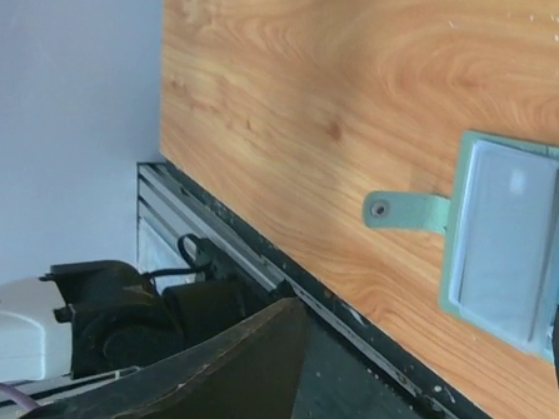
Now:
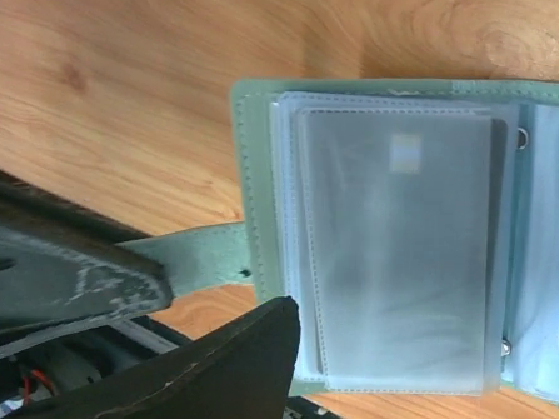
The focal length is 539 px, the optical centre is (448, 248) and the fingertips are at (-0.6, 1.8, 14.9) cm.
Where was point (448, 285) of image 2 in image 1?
[522, 270]
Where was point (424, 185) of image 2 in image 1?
[525, 206]
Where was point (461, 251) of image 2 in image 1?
[531, 251]
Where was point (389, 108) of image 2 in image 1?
[516, 155]
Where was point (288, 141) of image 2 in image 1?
[473, 167]
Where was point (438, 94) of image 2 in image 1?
[541, 153]
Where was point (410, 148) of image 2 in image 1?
[519, 180]
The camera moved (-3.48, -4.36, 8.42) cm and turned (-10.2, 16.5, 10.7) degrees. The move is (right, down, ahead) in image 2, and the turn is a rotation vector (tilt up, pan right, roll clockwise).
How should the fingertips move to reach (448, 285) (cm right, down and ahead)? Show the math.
Same point in image 1: (522, 270)
Lens distortion: small
Corrected for the turn = (522, 270) rotated by (10.2, -16.5, -10.7) degrees = (360, 174)
Parallax in y = 174 - 285 = -111 px
Pixels from centre = 174 - 248 = -74 px
Depth = (focal length · move down - pixels from centre · move ahead) / parallax = (539 · (-4.36) - (-74) · 8.42) / (-111) = (-2350.04 - (-623.08)) / (-111) = -1726.96 / (-111) = 15.6 cm
Right of the camera = (x - centre x) · depth / focal length = (448 - 448) · 15.6 / 539 = 0.0 cm
Down from the camera = (y - centre y) · depth / focal length = (285 - 248) · 15.6 / 539 = 1.1 cm
Offset = (right, down, depth) - fingertips = (0.0, 1.1, 15.6) - (-0.6, 1.8, 14.9) = (0.6, -0.7, 0.7) cm
Between the fingers? maybe
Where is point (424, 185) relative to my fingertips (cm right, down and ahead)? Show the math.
Same point in image 1: (525, 206)
Lens distortion: small
Corrected for the turn = (525, 206) rotated by (10.2, -16.5, -10.7) degrees = (350, 107)
Parallax in y = 107 - 185 = -78 px
Pixels from centre = 107 - 248 = -141 px
Depth = (focal length · move down - pixels from centre · move ahead) / parallax = (539 · (-4.36) - (-141) · 8.42) / (-78) = (-2350.04 - (-1187.22)) / (-78) = -1162.82 / (-78) = 14.9 cm
Right of the camera = (x - centre x) · depth / focal length = (424 - 448) · 14.9 / 539 = -0.7 cm
Down from the camera = (y - centre y) · depth / focal length = (185 - 248) · 14.9 / 539 = -1.7 cm
Offset = (right, down, depth) - fingertips = (-0.7, -1.7, 14.9) - (-0.6, 1.8, 14.9) = (-0.1, -3.5, 0.0) cm
Between the fingers? no
